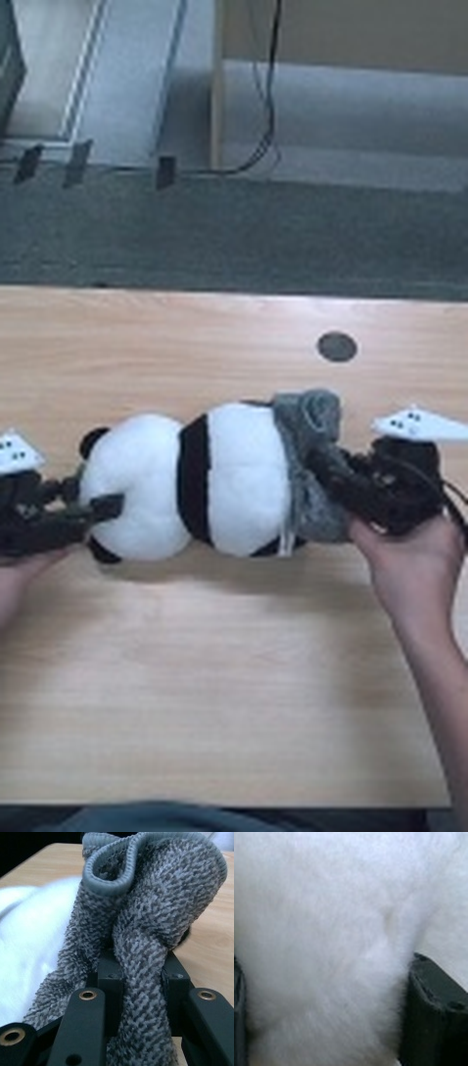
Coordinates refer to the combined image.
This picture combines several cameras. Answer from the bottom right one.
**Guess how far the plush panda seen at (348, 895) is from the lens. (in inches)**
about 3.3 inches

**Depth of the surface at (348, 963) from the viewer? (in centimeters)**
about 8.4 centimeters

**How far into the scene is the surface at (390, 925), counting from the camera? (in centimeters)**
about 8.7 centimeters

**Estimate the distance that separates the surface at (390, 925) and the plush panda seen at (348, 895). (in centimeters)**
about 1.2 centimeters

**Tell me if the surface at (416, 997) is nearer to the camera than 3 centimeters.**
no

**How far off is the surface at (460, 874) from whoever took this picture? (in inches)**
about 3.9 inches

